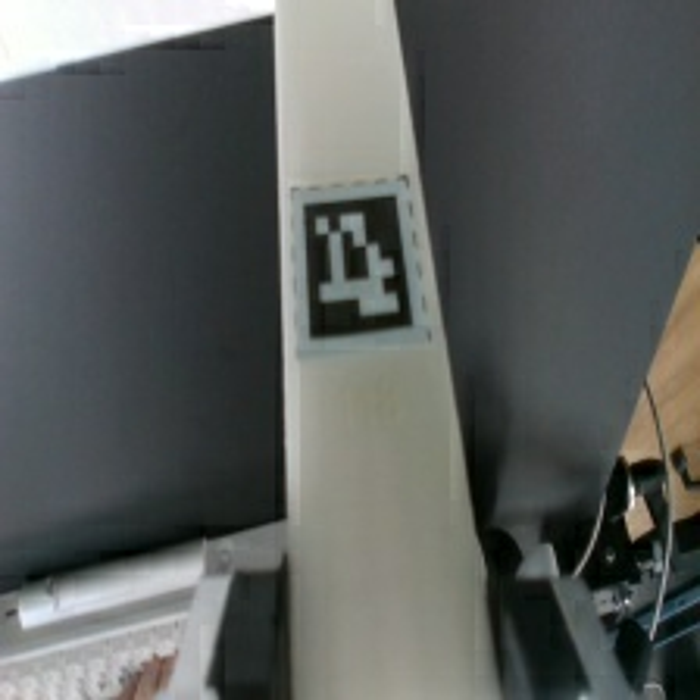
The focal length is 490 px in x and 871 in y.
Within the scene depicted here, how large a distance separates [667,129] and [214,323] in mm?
276

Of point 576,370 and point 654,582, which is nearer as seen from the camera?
point 576,370

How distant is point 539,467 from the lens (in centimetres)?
44.6

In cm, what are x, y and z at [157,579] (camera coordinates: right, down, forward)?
(-16.4, 11.0, 41.3)

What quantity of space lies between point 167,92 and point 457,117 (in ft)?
0.476

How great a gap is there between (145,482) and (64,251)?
139 millimetres

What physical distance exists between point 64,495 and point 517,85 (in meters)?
0.347

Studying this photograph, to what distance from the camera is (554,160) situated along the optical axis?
284 millimetres

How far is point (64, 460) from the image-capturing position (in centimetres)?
34.9

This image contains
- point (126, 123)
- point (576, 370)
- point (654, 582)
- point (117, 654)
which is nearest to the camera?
point (126, 123)

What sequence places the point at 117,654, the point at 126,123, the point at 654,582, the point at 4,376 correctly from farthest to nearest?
the point at 654,582 → the point at 117,654 → the point at 4,376 → the point at 126,123

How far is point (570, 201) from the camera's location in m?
0.300

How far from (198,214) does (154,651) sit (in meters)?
0.266

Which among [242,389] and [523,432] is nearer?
[242,389]

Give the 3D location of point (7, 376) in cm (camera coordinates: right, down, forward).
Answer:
(-21.3, 1.1, 30.4)

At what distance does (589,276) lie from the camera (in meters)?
0.334

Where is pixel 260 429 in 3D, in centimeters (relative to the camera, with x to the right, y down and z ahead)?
(-7.0, 3.6, 36.6)

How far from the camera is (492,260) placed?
31.4cm

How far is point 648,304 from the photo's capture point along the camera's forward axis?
0.359m

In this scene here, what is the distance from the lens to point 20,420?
1.059 ft

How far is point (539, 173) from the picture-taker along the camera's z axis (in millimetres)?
286

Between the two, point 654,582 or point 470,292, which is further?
point 654,582

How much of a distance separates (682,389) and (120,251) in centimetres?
208.7
